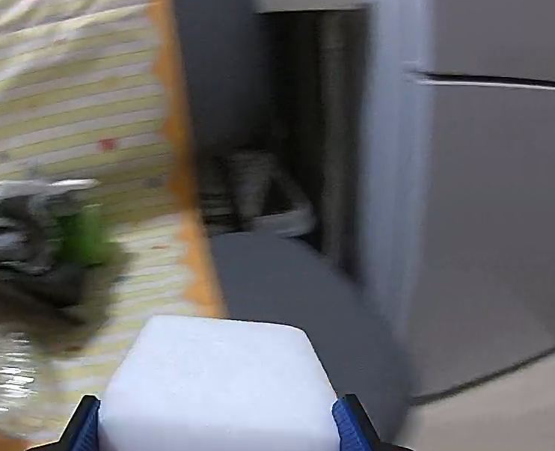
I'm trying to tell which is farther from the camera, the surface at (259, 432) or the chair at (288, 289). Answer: chair at (288, 289)
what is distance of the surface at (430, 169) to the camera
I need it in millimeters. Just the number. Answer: 588
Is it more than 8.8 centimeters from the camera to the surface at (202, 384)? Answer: yes
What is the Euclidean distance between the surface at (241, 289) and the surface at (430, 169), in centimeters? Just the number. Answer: 32.4
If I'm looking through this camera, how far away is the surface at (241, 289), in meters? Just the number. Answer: 0.410
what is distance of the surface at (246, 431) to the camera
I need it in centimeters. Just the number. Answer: 10.2
